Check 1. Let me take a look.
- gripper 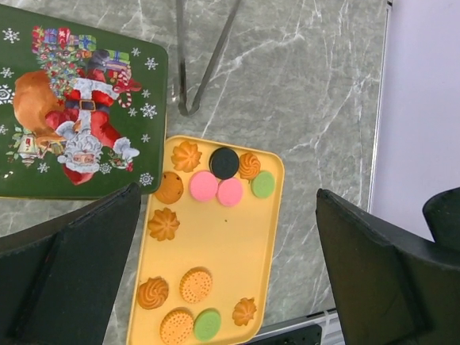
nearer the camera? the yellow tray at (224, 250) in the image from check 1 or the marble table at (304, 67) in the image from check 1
the yellow tray

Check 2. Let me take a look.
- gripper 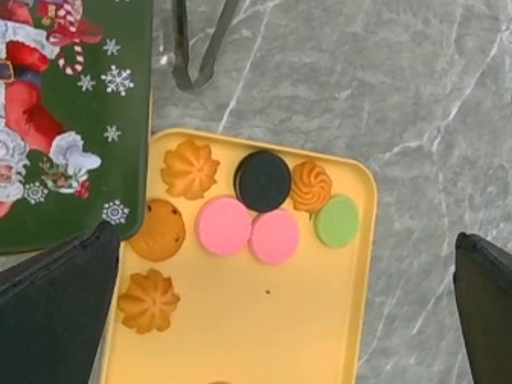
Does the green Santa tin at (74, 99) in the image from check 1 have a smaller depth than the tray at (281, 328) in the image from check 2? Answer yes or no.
yes

